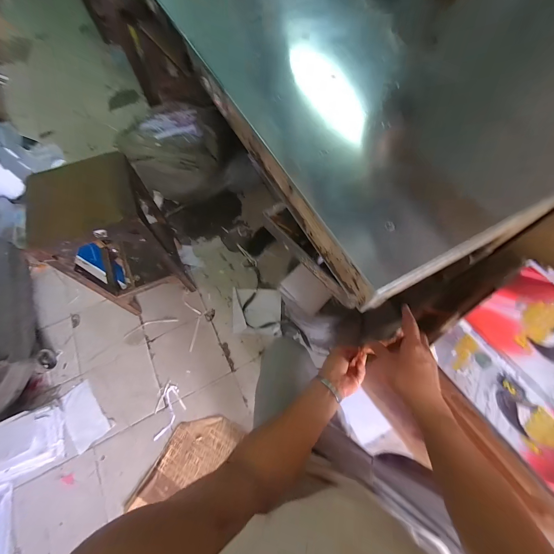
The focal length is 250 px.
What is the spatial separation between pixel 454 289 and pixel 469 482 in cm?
48.6

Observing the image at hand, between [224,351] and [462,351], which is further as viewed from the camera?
[224,351]

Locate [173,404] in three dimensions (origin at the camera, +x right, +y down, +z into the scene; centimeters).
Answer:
(-41.1, 50.9, 100.8)

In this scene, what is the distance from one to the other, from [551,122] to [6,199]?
2054mm

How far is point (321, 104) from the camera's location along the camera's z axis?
3.068ft

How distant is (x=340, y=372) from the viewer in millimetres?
499

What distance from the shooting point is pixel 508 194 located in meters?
0.568

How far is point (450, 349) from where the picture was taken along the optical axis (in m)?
0.485

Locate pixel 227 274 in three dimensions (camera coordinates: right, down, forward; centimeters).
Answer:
(-24.3, -1.2, 124.7)

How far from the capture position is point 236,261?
126.5cm

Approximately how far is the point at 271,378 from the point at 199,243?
3.019 ft

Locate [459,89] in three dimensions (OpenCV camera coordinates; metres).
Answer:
(0.422, -0.432, 0.584)

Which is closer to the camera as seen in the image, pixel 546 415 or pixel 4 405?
pixel 546 415

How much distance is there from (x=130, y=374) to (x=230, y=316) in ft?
1.550

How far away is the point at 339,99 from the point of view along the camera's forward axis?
2.955 feet

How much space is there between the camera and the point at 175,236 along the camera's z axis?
127.1 cm

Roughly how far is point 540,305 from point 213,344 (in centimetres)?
103.8

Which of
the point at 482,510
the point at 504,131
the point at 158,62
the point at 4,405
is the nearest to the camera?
the point at 482,510

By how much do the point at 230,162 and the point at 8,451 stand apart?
144.0 centimetres

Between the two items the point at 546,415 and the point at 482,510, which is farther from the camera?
the point at 546,415

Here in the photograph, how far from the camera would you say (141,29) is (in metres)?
1.086

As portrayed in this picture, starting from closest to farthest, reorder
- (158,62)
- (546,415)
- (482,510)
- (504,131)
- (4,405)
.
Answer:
(482,510) → (546,415) → (504,131) → (4,405) → (158,62)

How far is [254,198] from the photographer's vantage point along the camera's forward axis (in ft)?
4.398
